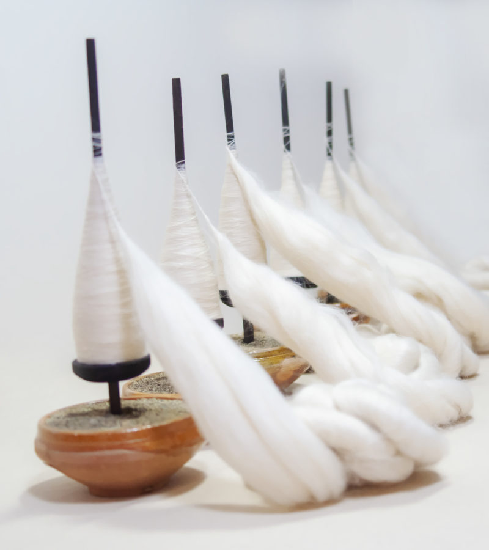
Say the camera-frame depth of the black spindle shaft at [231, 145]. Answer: 104.2 cm.
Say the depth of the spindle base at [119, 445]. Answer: 74.3 cm.
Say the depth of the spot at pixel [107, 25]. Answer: 130.9 cm.
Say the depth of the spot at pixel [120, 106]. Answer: 133.2 cm.
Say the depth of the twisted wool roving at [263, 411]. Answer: 71.2 cm.
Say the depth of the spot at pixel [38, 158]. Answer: 127.7 cm.
